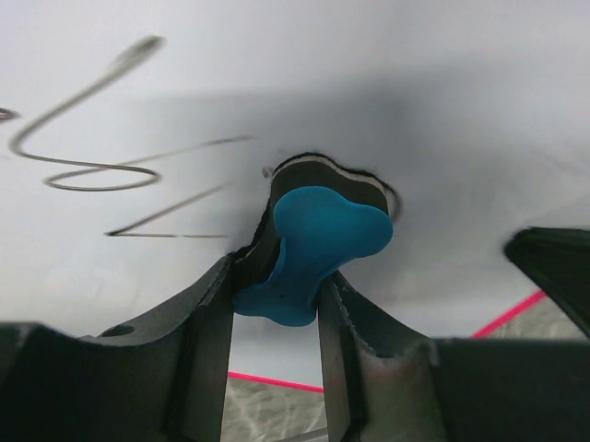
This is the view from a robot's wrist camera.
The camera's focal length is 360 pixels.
Q1. I want to know how far pixel (412, 24) is from the camera. (Unit: metres) No need to be exact.
A1. 0.09 meters

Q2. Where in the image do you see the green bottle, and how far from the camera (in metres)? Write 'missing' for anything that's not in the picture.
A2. missing

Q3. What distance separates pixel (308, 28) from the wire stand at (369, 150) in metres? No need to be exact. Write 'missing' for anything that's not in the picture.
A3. missing

Q4. What's the distance to the small blue-black eraser from the camera position in metres? No need to be exact. Write 'missing' for anything that's not in the picture.
A4. 0.11 meters

